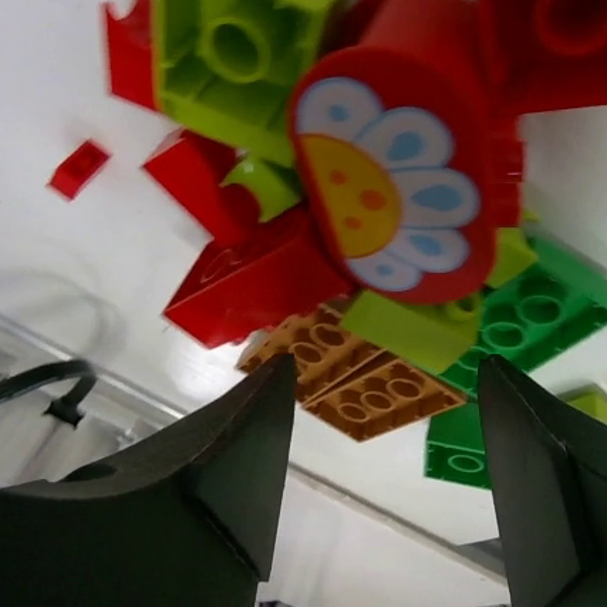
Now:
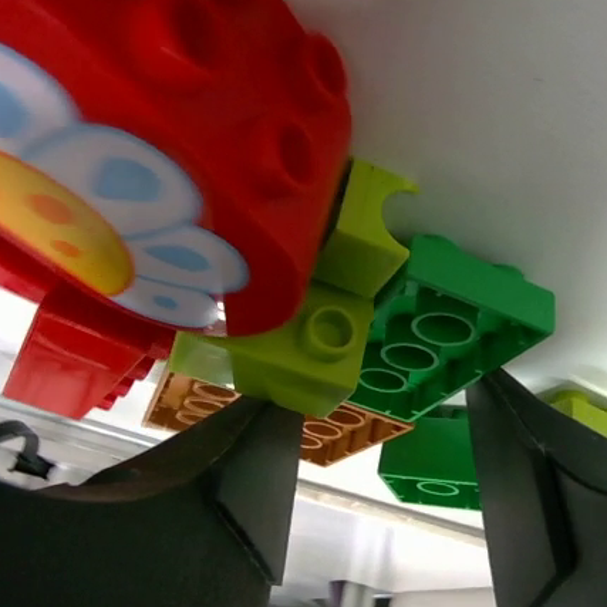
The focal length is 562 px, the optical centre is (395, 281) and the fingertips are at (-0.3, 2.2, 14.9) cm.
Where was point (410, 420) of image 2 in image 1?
[465, 394]
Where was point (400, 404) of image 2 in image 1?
[464, 378]
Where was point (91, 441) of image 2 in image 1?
[123, 399]
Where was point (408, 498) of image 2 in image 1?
[434, 473]
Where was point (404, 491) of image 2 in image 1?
[434, 464]
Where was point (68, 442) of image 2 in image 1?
[102, 397]
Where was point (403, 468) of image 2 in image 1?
[445, 438]
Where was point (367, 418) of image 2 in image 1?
[426, 391]
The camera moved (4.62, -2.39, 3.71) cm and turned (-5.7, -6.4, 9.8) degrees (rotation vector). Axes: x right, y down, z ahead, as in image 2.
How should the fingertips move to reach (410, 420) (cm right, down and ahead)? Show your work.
Same point in image 1: (465, 394)
Lens distortion: small
Without the rotation = (465, 394) rotated by (5.7, 6.4, -9.8) degrees = (542, 320)
Shift in x = 542 - 410 = 132 px
Pixels from centre = 542 - 395 = 147 px
Depth = (focal length · move right - pixels from centre · move ahead) / shift = (562 · 4.62 - 147 · 3.71) / 132 = (2596.44 - 545.37) / 132 = 2051.07 / 132 = 15.5 cm
Right of the camera = (x - centre x) · depth / focal length = (410 - 395) · 15.5 / 562 = 0.4 cm
Down from the camera = (y - centre y) · depth / focal length = (420 - 281) · 15.5 / 562 = 3.8 cm
Offset = (right, down, depth) - fingertips = (0.4, 3.8, 15.5) - (-0.3, 2.2, 14.9) = (0.7, 1.6, 0.6) cm
Between the fingers? maybe
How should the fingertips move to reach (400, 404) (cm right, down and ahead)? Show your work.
Same point in image 1: (464, 378)
Lens distortion: small
Without the rotation = (464, 378) rotated by (5.7, 6.4, -9.8) degrees = (539, 304)
Shift in x = 539 - 400 = 139 px
Pixels from centre = 539 - 395 = 144 px
Depth = (focal length · move right - pixels from centre · move ahead) / shift = (562 · 4.62 - 144 · 3.71) / 139 = (2596.44 - 534.24) / 139 = 2062.2 / 139 = 14.8 cm
Right of the camera = (x - centre x) · depth / focal length = (400 - 395) · 14.8 / 562 = 0.1 cm
Down from the camera = (y - centre y) · depth / focal length = (404 - 281) · 14.8 / 562 = 3.2 cm
Offset = (right, down, depth) - fingertips = (0.1, 3.2, 14.8) - (-0.3, 2.2, 14.9) = (0.4, 1.0, -0.1) cm
Between the fingers? yes
